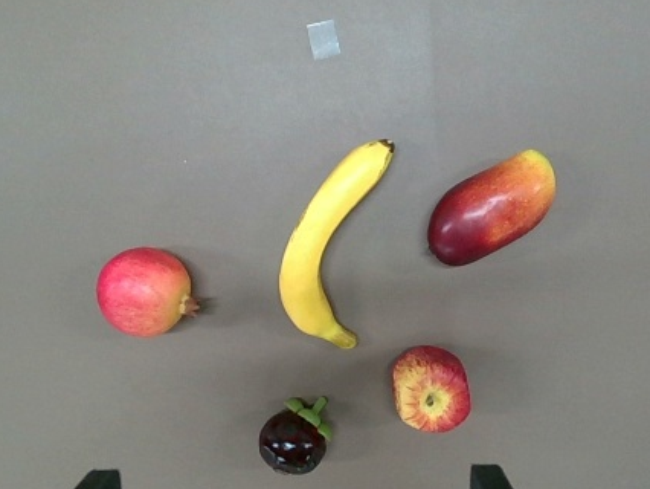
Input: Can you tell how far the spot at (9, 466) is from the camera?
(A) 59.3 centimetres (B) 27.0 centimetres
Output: (A)
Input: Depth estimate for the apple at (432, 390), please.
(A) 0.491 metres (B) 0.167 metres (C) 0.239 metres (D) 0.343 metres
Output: (A)
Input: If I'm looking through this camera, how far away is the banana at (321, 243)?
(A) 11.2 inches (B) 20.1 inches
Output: (B)
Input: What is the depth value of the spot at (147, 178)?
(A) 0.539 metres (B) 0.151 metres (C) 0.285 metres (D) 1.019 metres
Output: (A)
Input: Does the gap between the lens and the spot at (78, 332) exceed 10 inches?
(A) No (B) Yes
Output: (B)
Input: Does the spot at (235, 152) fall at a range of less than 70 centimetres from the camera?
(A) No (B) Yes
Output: (B)
